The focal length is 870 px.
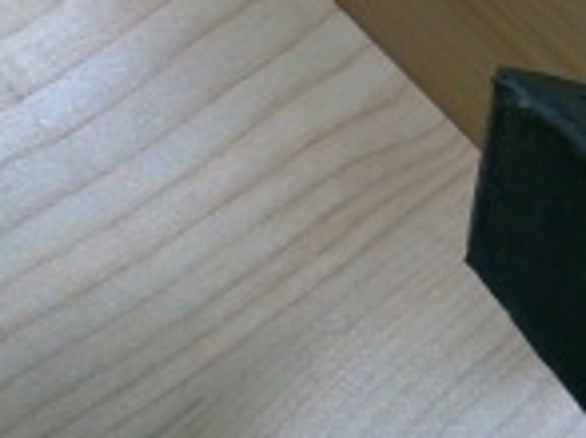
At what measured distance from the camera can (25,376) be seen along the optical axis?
0.400ft

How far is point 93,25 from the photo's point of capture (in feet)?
0.47

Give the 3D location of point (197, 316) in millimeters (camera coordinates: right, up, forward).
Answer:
(-15, -15, 132)

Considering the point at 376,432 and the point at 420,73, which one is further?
the point at 420,73

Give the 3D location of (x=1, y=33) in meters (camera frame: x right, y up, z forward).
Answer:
(-0.049, 0.032, 0.140)

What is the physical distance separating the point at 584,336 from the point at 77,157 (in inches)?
3.13

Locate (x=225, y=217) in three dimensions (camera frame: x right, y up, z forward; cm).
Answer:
(-1.1, 0.0, 13.9)

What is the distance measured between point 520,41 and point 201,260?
58 millimetres

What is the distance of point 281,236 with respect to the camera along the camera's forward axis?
0.462 feet

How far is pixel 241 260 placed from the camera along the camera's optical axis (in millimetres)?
137

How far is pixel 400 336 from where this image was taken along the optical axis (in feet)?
0.46

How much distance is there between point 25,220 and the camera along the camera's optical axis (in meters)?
0.13

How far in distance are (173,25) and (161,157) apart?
0.03 m

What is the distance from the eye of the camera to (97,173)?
0.445ft

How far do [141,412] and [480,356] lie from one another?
54mm

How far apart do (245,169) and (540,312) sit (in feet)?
0.19

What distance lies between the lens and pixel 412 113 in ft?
0.51

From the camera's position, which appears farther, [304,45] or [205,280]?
[304,45]

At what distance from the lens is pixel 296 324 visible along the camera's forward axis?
0.448ft

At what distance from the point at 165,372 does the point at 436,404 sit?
0.136 feet
